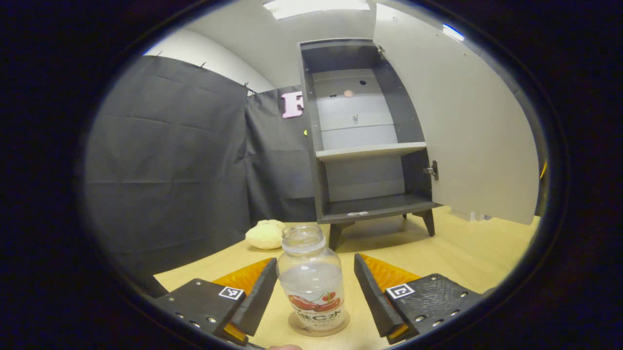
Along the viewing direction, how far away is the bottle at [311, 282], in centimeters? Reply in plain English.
From where the picture was taken, the bottle at [311, 282] is about 10.9 centimeters away.

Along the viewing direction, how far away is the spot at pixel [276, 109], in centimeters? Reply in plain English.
From where the picture was taken, the spot at pixel [276, 109] is about 132.1 centimeters away.

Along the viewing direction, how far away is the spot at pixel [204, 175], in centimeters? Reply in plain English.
From where the picture was taken, the spot at pixel [204, 175] is about 89.5 centimeters away.

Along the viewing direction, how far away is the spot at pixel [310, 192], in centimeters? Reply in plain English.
From where the picture was taken, the spot at pixel [310, 192] is about 116.2 centimeters away.

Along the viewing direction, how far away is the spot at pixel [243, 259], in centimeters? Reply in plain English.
From where the picture was taken, the spot at pixel [243, 259] is about 43.0 centimeters away.

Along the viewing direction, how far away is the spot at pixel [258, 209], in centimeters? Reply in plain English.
From where the picture was taken, the spot at pixel [258, 209] is about 121.1 centimeters away.

